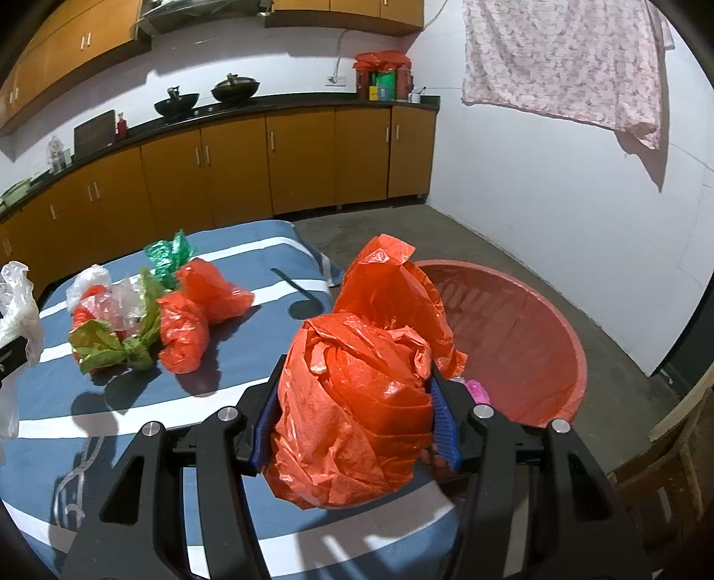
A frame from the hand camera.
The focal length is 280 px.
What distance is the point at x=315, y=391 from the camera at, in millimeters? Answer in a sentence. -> Its depth is about 76 mm.
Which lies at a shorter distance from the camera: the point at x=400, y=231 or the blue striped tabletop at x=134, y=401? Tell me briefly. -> the blue striped tabletop at x=134, y=401
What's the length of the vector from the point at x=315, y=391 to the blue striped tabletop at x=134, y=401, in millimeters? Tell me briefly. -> Close to 228 mm.
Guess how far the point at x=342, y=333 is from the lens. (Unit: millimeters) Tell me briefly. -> 87 mm or so.
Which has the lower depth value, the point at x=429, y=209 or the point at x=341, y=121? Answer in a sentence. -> The point at x=341, y=121 is closer.
